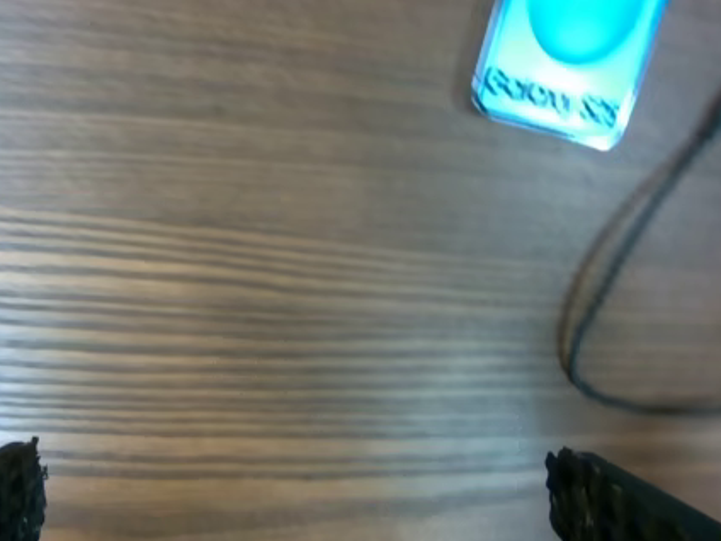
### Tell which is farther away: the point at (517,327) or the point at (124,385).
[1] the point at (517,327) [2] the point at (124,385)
1

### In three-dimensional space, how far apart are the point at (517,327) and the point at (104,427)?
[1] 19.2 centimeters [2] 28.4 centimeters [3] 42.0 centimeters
1

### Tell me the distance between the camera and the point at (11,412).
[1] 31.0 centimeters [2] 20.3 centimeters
2

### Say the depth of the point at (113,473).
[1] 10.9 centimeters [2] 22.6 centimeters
2

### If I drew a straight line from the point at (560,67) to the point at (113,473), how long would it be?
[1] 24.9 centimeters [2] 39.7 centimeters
1

